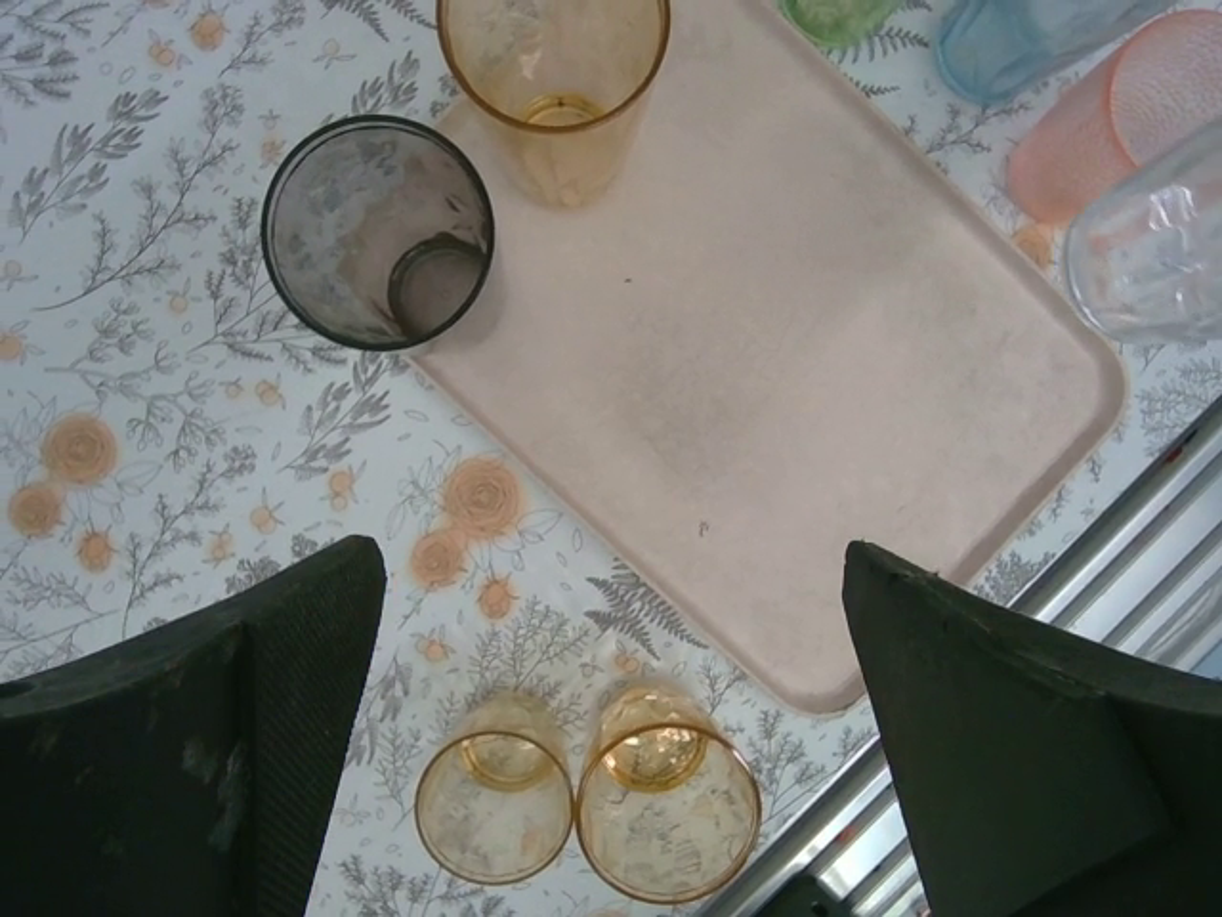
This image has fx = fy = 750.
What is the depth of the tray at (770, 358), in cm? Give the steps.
Real span ~ 27.0 cm
Opposite edges: (564, 497), (907, 143)
Apparent span = sqrt((907 - 564)**2 + (497 - 143)**2) = 493 px
Distance = focal length * real span / apparent span = 750 * 27.0 / 493 = 41.1 cm
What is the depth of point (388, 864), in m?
0.42
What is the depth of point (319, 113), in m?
0.40
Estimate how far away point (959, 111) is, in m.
0.41
